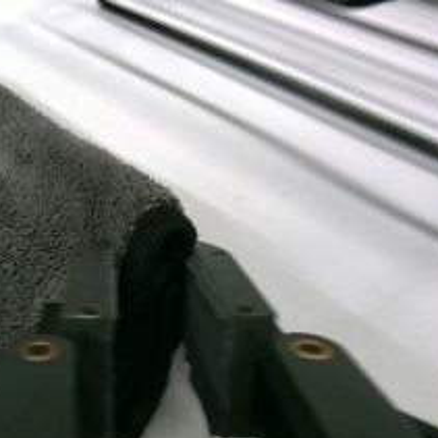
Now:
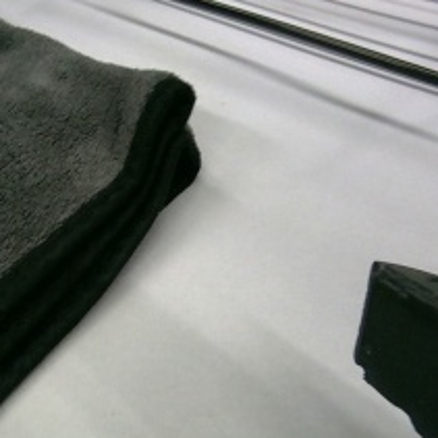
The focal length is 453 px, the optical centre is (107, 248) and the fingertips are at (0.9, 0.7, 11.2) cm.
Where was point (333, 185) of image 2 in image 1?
[396, 343]
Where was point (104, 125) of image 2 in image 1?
[83, 253]
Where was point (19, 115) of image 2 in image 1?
out of view
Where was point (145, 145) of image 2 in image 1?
[135, 304]
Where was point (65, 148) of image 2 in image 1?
[30, 284]
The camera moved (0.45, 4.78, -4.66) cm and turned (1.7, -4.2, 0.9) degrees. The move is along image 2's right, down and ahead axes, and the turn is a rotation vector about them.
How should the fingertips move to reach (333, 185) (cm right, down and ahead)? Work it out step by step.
Same point in image 1: (396, 343)
Lens distortion: small
Without the rotation = (396, 343) rotated by (-1.7, 4.2, -0.9) degrees = (449, 357)
Disparity in y = 357 - 185 = 172 px
Pixels from centre = 357 - 248 = 109 px
Depth = (focal length * move down - pixels from centre * move ahead) / disparity = (453 * 4.78 - 109 * (-4.66)) / 172 = (2165.34 - (-507.94)) / 172 = 2673.28 / 172 = 15.5 cm
Right of the camera = (x - centre x) * depth / focal length = (333 - 107) * 15.5 / 453 = 7.7 cm
Down from the camera = (y - centre y) * depth / focal length = (185 - 248) * 15.5 / 453 = -2.2 cm
Offset = (right, down, depth) - fingertips = (7.7, -2.2, 15.5) - (0.9, 0.7, 11.2) = (6.8, -2.9, 4.3) cm
Between the fingers? no
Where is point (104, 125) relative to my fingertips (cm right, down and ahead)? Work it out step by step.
Same point in image 1: (83, 253)
Lens distortion: small
Without the rotation = (83, 253) rotated by (-1.7, 4.2, -0.9) degrees = (116, 267)
Disparity in y = 267 - 125 = 142 px
Pixels from centre = 267 - 248 = 19 px
Depth = (focal length * move down - pixels from centre * move ahead) / disparity = (453 * 4.78 - 19 * (-4.66)) / 142 = (2165.34 - (-88.54)) / 142 = 2253.88 / 142 = 15.9 cm
Right of the camera = (x - centre x) * depth / focal length = (104 - 107) * 15.9 / 453 = -0.1 cm
Down from the camera = (y - centre y) * depth / focal length = (125 - 248) * 15.9 / 453 = -4.3 cm
Offset = (right, down, depth) - fingertips = (-0.1, -4.3, 15.9) - (0.9, 0.7, 11.2) = (-1.0, -5.0, 4.7) cm
Between the fingers? no
